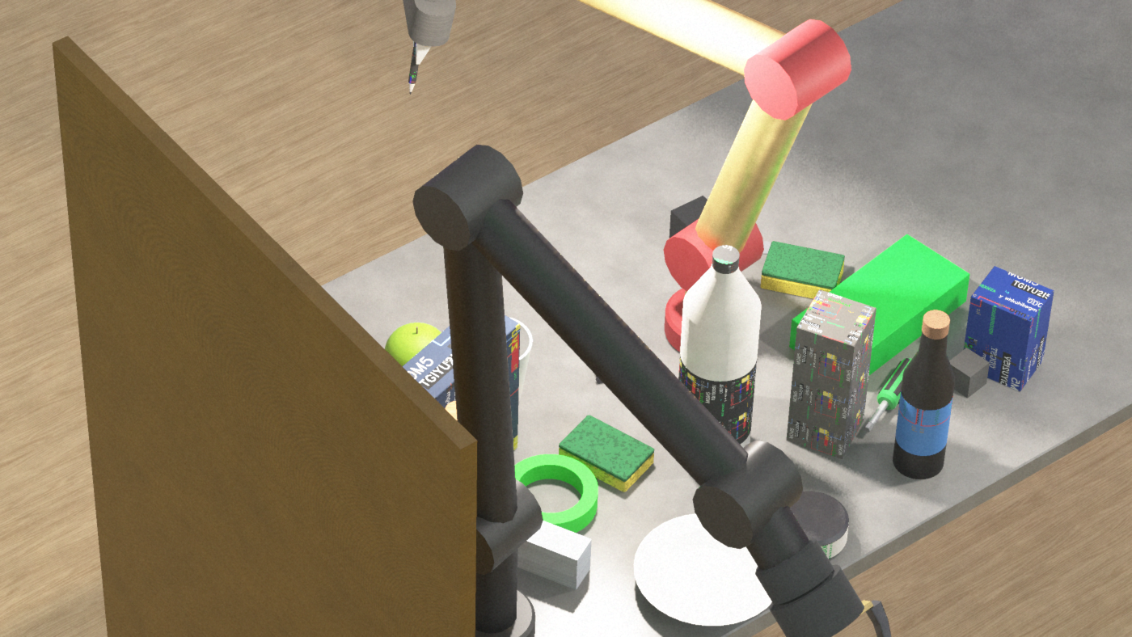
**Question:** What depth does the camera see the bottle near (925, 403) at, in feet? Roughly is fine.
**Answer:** 14 feet or so.

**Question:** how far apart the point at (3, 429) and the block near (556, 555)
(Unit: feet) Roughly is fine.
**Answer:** It comes to 6 feet.

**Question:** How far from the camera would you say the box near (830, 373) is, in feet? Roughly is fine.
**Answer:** The box near (830, 373) sits about 14 feet away.

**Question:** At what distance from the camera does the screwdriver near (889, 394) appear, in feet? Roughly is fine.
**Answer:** It's roughly 15 feet from the lens.

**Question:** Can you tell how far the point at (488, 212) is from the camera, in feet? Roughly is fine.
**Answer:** Around 12 feet.

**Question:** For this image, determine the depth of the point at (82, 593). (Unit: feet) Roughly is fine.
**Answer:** Roughly 18 feet from the viewpoint.

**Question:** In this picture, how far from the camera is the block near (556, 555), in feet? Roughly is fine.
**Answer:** 14 feet.

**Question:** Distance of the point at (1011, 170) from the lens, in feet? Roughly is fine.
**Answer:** It's roughly 16 feet from the lens.

